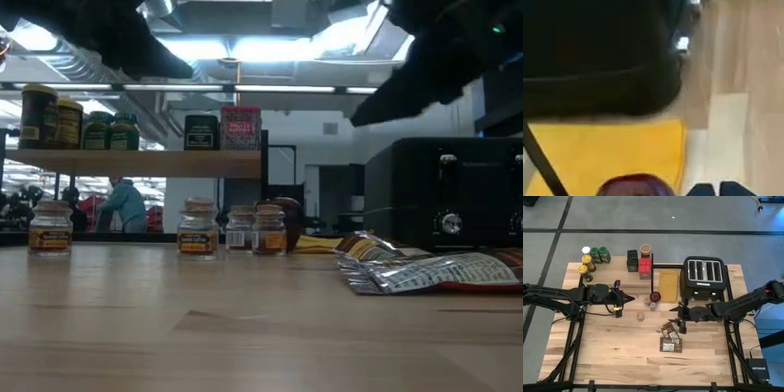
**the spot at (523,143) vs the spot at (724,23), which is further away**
spot at (724,23)

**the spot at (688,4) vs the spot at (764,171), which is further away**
spot at (688,4)

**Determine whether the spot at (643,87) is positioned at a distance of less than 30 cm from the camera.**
nope

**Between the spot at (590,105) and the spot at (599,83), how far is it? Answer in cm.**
3.7

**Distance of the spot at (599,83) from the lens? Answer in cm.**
45.9

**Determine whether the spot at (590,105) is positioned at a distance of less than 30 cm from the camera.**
nope

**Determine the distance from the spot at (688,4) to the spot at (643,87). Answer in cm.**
15.1

